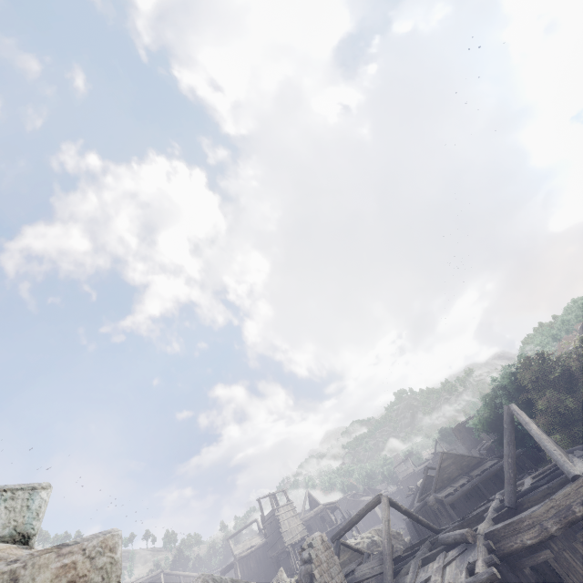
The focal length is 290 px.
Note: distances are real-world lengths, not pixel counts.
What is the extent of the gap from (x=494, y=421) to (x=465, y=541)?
43186mm

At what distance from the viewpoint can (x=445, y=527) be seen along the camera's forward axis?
17.9m

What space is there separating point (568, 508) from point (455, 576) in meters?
4.73

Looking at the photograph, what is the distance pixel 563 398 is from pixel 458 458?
67.4 ft

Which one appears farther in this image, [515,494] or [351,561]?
[351,561]

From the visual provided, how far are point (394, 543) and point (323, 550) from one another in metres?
30.8

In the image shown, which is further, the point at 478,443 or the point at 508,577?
the point at 478,443

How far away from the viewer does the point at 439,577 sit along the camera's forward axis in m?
10.8

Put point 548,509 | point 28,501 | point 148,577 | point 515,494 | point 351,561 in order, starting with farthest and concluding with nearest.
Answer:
point 148,577, point 351,561, point 515,494, point 548,509, point 28,501

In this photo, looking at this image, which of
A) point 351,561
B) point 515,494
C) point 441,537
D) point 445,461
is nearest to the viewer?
point 515,494

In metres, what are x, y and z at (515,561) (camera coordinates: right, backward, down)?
(8.38, -10.92, 10.12)

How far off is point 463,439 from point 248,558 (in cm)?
5883

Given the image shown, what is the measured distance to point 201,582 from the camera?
0.93 metres

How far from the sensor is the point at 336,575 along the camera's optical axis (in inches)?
508

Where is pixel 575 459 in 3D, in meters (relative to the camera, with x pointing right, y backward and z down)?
(13.14, -13.50, 7.78)

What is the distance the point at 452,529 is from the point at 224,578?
75.4 feet

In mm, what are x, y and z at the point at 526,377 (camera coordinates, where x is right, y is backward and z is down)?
(19602, -24266, 7166)

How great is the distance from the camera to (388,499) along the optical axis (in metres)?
17.8

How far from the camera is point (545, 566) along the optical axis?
47.9 feet

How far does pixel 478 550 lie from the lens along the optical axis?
35.8ft

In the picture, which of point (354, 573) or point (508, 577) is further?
point (354, 573)

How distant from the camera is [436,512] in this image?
3588 centimetres

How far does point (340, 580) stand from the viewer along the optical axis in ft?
42.2
